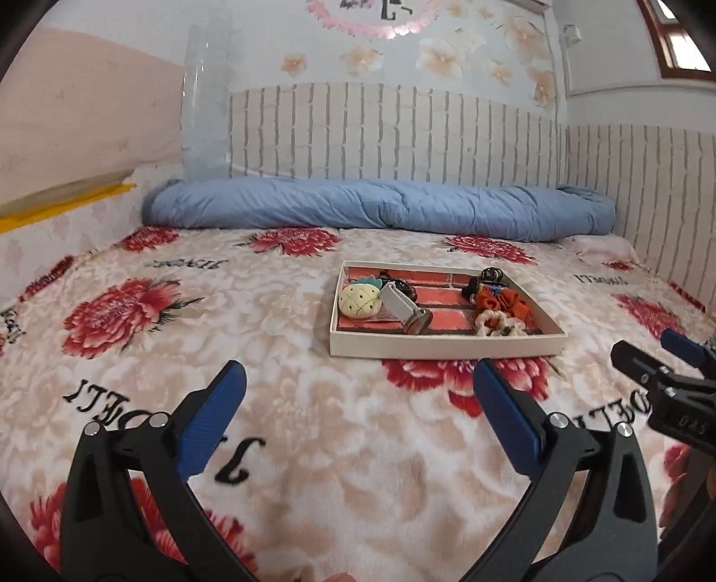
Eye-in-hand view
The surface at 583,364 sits 29.2cm from the camera.
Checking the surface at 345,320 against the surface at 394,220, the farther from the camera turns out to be the surface at 394,220.
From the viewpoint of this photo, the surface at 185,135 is 104.1cm away.
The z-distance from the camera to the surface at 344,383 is 28.1cm.
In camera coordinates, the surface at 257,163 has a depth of 119.6cm.
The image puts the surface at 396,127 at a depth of 113.9cm.
